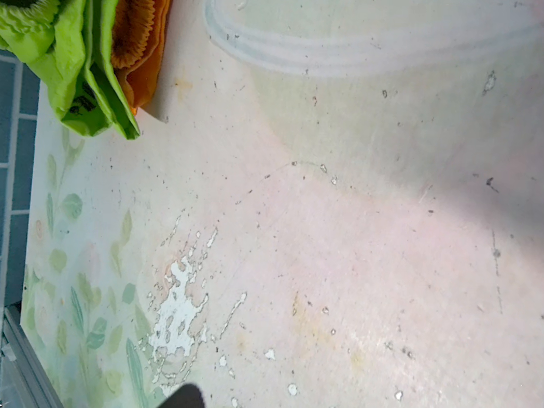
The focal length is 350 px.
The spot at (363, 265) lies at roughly 16.7 cm from the camera.
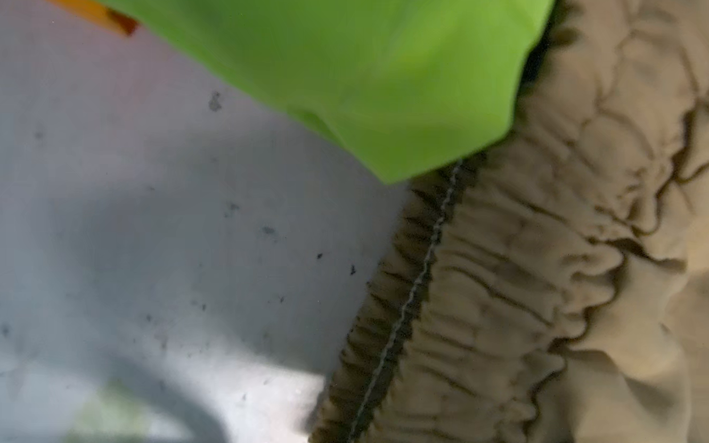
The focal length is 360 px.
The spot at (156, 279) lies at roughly 8.3 cm from the camera.
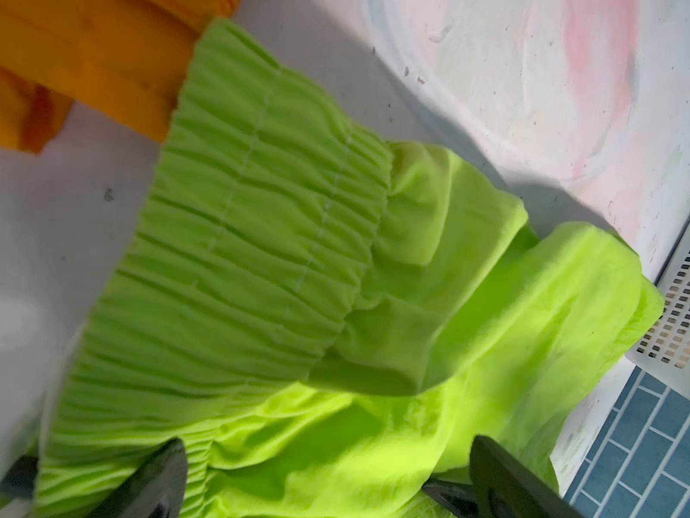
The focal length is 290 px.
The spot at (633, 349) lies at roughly 45.8 cm from the camera.
